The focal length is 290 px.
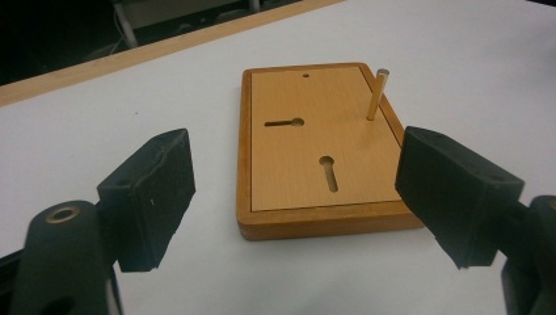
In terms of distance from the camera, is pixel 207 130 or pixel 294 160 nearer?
pixel 294 160

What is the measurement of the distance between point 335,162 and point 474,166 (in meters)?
0.118

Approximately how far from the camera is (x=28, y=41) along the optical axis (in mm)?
1174

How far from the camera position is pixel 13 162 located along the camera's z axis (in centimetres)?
22.4

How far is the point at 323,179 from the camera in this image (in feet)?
0.602

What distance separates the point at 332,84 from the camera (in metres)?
0.261

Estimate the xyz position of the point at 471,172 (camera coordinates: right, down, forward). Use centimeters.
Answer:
(5.1, 0.4, 7.4)

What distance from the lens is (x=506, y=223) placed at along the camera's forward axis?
69mm

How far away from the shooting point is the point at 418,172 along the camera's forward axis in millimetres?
93

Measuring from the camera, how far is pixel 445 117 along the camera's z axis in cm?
25.8

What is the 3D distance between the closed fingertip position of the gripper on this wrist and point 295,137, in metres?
0.105

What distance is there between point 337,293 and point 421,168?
9.3 cm

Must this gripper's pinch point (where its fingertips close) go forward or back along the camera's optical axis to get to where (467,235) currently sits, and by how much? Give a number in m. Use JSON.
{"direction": "back", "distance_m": 0.032}

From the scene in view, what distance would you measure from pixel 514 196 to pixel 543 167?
20.4 centimetres

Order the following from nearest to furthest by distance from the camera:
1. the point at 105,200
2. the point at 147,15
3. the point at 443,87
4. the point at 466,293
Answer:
1. the point at 105,200
2. the point at 466,293
3. the point at 443,87
4. the point at 147,15

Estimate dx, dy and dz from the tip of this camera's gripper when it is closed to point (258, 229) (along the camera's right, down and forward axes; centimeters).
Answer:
(-1.6, 4.6, 5.7)

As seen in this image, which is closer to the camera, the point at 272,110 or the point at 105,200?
the point at 105,200

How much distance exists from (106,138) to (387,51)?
323 millimetres

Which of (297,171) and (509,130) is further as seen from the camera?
(509,130)

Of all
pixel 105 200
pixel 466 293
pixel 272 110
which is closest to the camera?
pixel 105 200

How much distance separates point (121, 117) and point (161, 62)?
0.359ft

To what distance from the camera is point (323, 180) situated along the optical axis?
0.183 metres

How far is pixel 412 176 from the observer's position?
0.318ft

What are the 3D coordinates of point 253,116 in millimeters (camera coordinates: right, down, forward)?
(-20, -34, 230)

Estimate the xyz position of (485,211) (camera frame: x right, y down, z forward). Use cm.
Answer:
(5.2, 1.4, 7.1)

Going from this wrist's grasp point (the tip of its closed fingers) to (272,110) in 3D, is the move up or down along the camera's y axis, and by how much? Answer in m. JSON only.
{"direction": "up", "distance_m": 0.034}

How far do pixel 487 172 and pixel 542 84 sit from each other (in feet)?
1.050
